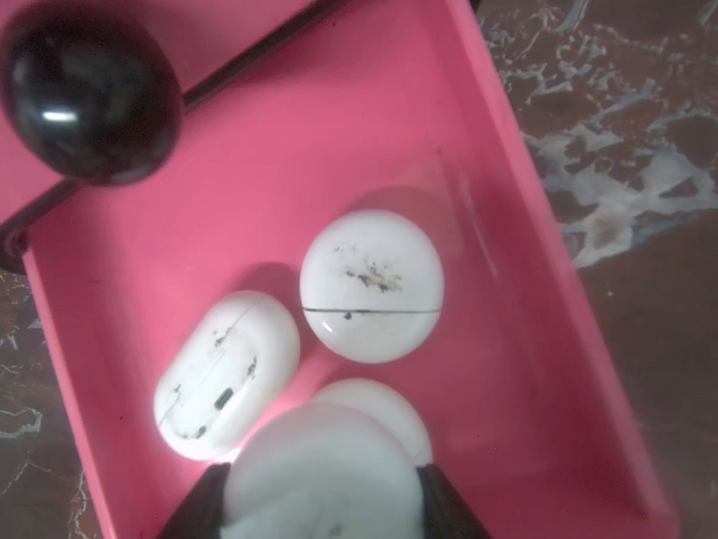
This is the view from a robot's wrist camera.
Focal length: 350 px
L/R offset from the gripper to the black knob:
Left 40 millimeters
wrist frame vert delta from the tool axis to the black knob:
Up 89 millimeters
